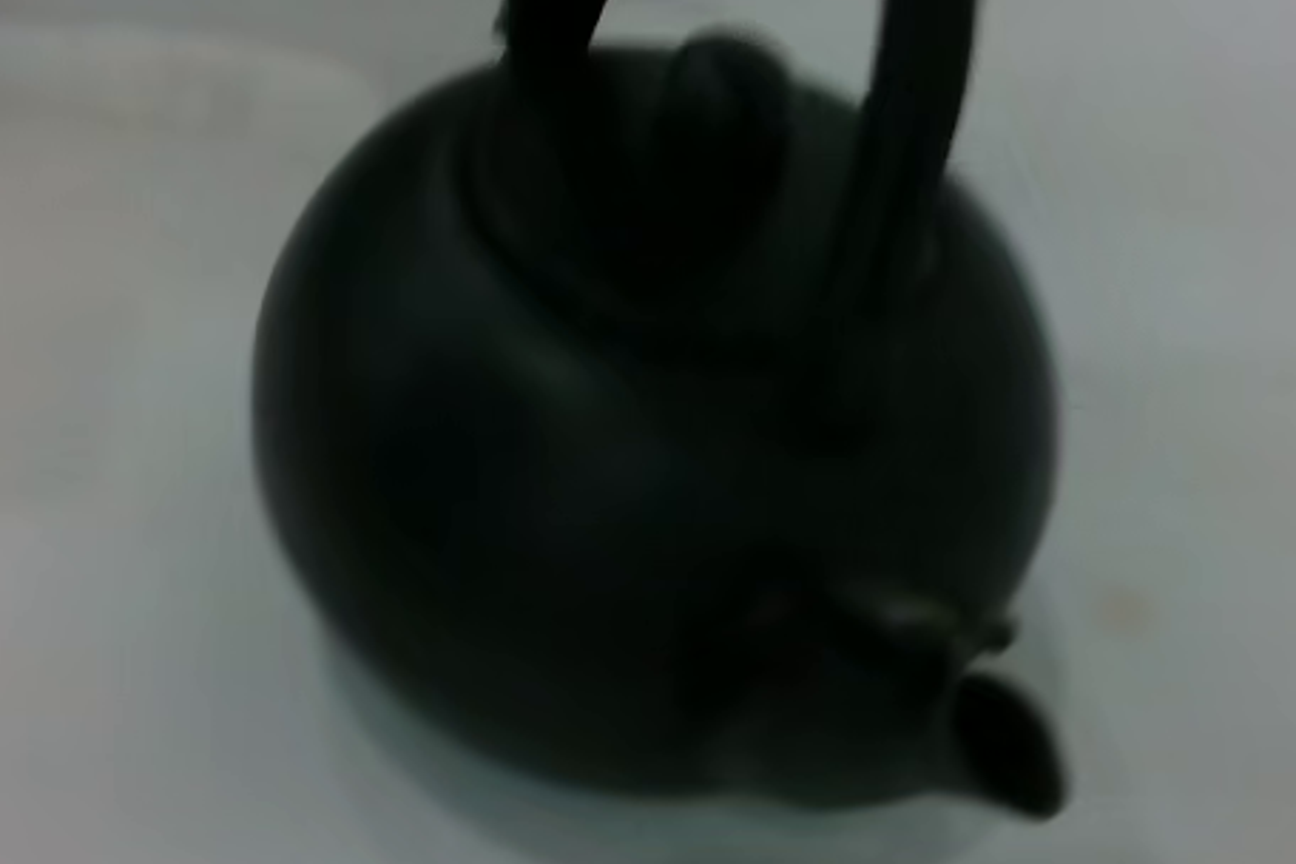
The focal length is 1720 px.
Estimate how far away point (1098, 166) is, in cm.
45.2
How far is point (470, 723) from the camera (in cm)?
26.0
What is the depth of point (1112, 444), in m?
0.377
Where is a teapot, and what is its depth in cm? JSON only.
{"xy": [657, 405], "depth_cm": 23.1}
